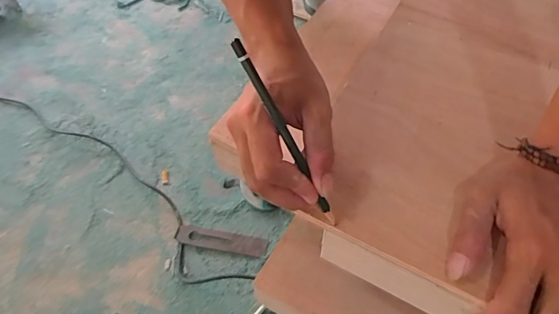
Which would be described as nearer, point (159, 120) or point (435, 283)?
point (435, 283)

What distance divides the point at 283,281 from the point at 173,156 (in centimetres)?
56.9

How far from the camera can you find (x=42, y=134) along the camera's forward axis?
1015 mm

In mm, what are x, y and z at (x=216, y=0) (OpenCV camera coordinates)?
(-199, -498, 1307)

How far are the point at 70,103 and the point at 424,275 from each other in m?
1.022

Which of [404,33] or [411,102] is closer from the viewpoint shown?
[411,102]

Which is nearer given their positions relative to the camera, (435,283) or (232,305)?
(435,283)

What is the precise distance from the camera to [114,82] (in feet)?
3.655

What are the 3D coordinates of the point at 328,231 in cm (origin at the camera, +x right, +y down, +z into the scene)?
(4.0, 6.0, 34.3)

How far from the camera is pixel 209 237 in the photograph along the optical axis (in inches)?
32.95

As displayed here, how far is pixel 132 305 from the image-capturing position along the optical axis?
76.8cm

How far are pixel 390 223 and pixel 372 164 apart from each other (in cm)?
5.5

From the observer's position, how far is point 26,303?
789mm

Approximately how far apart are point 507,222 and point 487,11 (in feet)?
0.987

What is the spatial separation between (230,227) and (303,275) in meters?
0.402

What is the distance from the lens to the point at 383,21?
0.613 metres

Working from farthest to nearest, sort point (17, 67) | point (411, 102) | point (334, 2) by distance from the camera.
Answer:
point (17, 67)
point (334, 2)
point (411, 102)

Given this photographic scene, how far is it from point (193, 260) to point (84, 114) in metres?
0.509

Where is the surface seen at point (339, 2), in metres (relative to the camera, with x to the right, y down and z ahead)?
(0.091, -0.235, 0.622)

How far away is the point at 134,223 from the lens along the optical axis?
2.836 ft

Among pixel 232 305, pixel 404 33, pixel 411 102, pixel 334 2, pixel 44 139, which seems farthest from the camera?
pixel 44 139

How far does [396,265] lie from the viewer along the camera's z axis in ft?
1.075

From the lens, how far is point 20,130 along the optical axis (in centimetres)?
103.4
